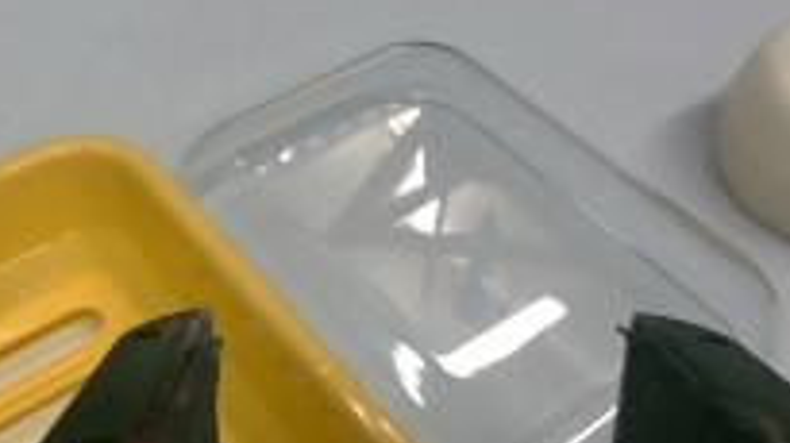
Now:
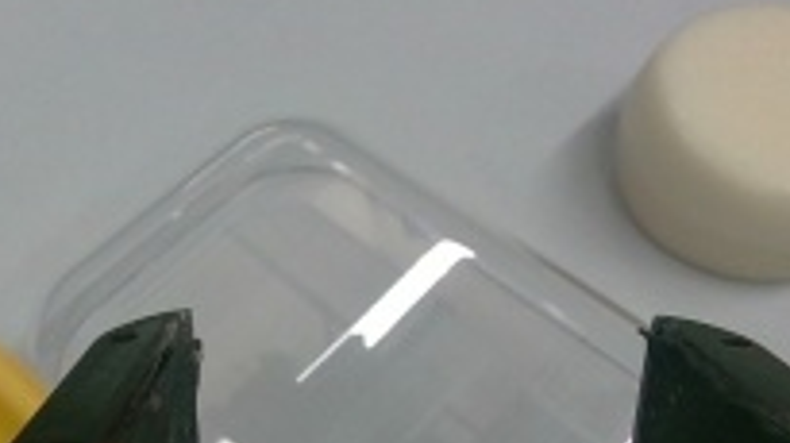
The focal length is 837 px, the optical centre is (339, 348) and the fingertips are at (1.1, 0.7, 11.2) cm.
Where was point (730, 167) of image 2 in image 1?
out of view
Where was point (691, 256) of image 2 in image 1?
[780, 225]
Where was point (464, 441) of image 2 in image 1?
[541, 337]
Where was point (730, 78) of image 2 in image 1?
out of view
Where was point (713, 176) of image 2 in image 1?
out of view
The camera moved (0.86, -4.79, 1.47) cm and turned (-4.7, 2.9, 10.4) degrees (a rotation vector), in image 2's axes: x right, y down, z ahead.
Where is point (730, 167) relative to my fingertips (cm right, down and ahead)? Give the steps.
In image 1: out of view, so can't triangulate
Estimated depth ≈ 18.2 cm
Right of the camera = (x - centre x) · depth / focal length = (730 - 339) · 18.2 / 837 = 8.5 cm
Down from the camera = (y - centre y) · depth / focal length = (167 - 348) · 18.2 / 837 = -3.9 cm
From the fingertips = (right, down, depth) - fingertips = (8.5, -3.9, 18.2) - (1.1, 0.7, 11.2) = (7.4, -4.6, 7.0) cm
Between the fingers? no
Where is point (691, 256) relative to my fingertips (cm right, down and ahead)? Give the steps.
In image 1: (780, 225)
Lens distortion: small
Without the rotation = (780, 225) rotated by (4.7, -2.9, -10.4) degrees = (700, 84)
Shift in y = 84 - 256 = -172 px
Pixels from centre = 84 - 348 = -264 px
Depth = (focal length · move down - pixels from centre · move ahead) / shift = (837 · (-4.79) - (-264) · 1.47) / (-172) = (-4009.23 - (-388.08)) / (-172) = -3621.15 / (-172) = 21.1 cm
Right of the camera = (x - centre x) · depth / focal length = (691 - 339) · 21.1 / 837 = 8.9 cm
Down from the camera = (y - centre y) · depth / focal length = (256 - 348) · 21.1 / 837 = -2.3 cm
From the fingertips = (right, down, depth) - fingertips = (8.9, -2.3, 21.1) - (1.1, 0.7, 11.2) = (7.8, -3.0, 9.9) cm
Between the fingers? no
